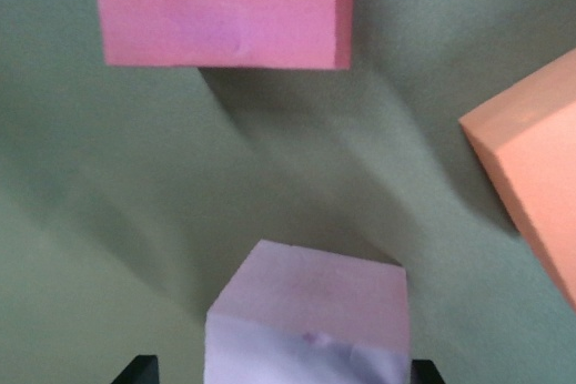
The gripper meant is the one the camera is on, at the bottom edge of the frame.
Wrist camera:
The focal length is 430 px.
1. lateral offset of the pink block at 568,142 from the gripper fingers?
7.0 cm to the right to line up with the pink block at 568,142.
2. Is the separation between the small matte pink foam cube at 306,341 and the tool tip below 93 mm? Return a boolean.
true
